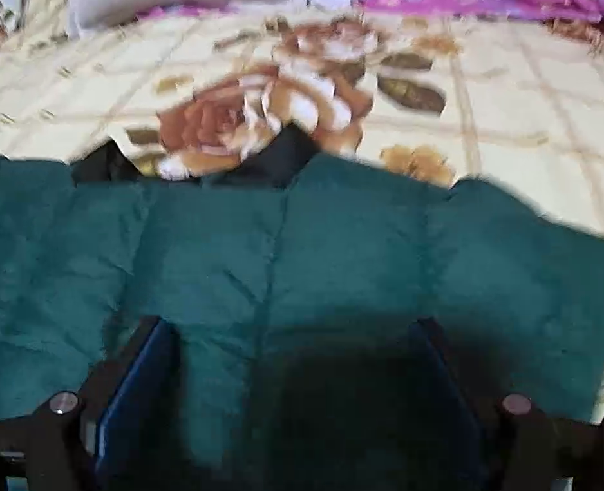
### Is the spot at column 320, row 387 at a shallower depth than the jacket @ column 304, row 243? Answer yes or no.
yes

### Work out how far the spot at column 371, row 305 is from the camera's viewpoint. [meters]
approximately 0.130 meters

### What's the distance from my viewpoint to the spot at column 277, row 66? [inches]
approximately 13.8 inches

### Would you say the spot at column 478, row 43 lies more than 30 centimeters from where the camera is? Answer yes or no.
yes

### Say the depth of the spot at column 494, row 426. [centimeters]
approximately 7.0 centimeters

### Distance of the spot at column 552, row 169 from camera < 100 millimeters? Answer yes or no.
no

